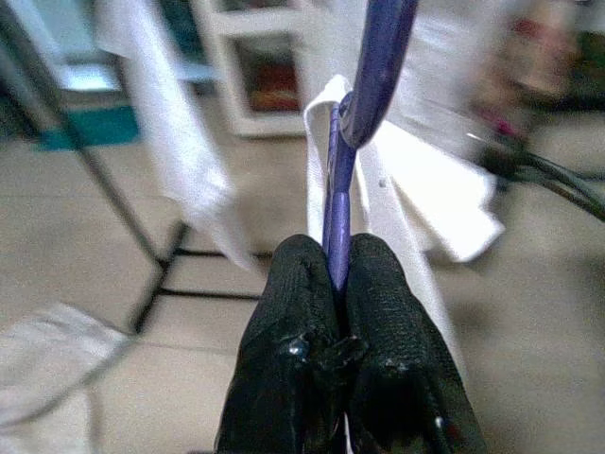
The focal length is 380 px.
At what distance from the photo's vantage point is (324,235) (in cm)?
9.2

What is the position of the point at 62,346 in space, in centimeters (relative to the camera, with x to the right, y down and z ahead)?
(-57.5, 30.5, 92.6)

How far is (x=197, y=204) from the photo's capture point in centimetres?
62.7

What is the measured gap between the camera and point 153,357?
3.037 feet

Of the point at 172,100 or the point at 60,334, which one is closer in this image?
the point at 172,100

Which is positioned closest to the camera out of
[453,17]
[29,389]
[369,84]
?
[369,84]

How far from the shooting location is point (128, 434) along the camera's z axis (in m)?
0.825

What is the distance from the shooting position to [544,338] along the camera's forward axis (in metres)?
0.863

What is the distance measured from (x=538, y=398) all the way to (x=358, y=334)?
95.9cm

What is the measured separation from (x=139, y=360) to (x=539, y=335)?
0.945 meters

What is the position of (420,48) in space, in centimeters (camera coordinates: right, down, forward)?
(16.7, -23.8, 52.5)

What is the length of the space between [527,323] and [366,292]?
3.261 feet

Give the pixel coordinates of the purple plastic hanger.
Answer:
[365,86]

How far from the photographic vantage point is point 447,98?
1.740ft

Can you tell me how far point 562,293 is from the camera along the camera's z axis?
3.016ft

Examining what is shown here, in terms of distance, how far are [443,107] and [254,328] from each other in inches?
21.76

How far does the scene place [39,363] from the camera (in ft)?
2.967
